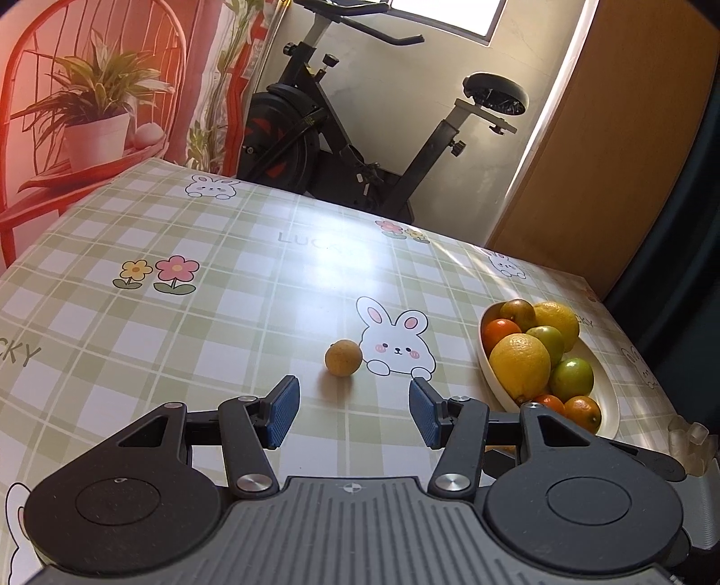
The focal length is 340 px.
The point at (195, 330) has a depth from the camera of 23 centimeters.
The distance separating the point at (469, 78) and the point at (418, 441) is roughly 86 centimeters.
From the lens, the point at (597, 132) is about 46 centimeters away.
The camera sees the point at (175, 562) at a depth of 4 centimeters.
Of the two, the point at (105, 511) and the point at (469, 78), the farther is the point at (469, 78).
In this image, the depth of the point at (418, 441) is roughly 22 centimeters.
